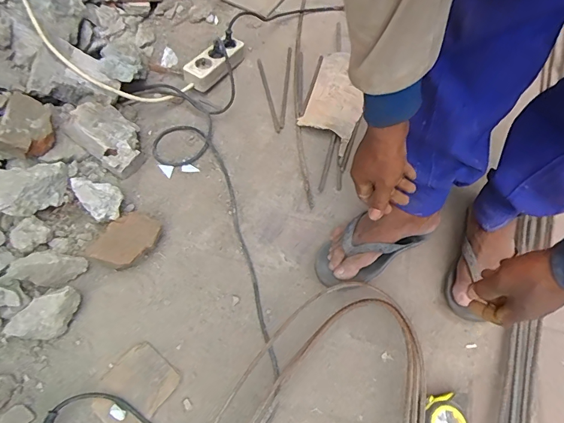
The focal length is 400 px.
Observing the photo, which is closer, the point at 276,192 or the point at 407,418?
the point at 407,418

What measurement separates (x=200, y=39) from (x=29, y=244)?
1.963 feet

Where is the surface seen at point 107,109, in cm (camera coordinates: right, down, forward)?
(-34.4, -20.0, 78.1)

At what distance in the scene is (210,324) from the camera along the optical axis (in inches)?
25.45

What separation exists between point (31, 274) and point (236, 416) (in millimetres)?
389

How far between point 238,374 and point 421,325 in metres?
0.310

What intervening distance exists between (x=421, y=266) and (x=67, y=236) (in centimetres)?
62.9

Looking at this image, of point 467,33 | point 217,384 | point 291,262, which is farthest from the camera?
point 291,262

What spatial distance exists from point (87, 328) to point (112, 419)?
0.472 ft

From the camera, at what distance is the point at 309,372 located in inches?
24.30

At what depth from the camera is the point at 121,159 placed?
739 millimetres

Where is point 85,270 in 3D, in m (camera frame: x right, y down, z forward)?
(-0.330, 0.099, 0.668)

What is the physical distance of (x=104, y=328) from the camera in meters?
0.632

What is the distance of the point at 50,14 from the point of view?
0.836m

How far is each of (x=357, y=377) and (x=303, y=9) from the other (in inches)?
34.20

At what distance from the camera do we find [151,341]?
0.627 meters

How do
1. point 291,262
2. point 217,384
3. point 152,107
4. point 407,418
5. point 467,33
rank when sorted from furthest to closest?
point 152,107 > point 291,262 > point 217,384 > point 407,418 > point 467,33

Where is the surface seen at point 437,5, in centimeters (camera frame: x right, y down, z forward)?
(13.4, -17.8, 34.1)

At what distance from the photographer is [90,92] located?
2.506 ft

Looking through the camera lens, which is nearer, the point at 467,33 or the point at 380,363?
the point at 467,33

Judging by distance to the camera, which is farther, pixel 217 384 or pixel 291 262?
pixel 291 262

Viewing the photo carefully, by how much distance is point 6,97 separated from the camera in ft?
2.375

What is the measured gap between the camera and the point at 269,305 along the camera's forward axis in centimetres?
66.6
